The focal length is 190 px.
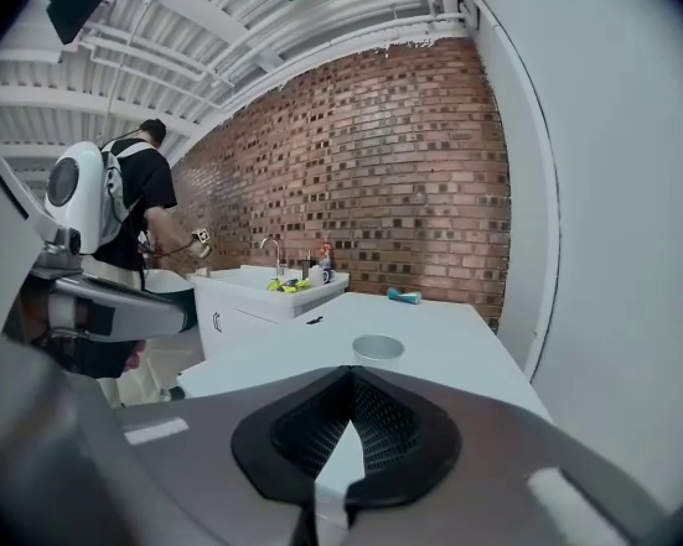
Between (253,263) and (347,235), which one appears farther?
(253,263)

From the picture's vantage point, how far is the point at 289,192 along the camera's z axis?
1.238 meters

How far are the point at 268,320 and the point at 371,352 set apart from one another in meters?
0.638

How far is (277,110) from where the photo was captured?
1.240m

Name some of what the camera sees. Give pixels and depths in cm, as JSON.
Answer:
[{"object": "cup", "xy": [378, 347], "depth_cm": 26.3}]

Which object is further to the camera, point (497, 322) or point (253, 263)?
point (253, 263)

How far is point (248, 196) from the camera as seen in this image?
1.444 meters

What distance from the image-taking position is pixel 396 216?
3.063 feet

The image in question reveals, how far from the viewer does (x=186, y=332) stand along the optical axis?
1.875 meters

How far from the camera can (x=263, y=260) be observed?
55.92 inches

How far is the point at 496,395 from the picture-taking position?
8.33 inches

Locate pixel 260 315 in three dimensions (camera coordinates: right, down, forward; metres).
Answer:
(-0.361, 0.187, 0.795)

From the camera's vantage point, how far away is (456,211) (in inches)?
31.27

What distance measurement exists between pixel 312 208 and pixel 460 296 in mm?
996

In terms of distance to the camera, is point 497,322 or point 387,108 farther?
point 387,108

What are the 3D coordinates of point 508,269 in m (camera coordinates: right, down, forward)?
(0.784, -0.020, 0.696)

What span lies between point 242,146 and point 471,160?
6.040 ft

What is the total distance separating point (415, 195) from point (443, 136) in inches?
14.03
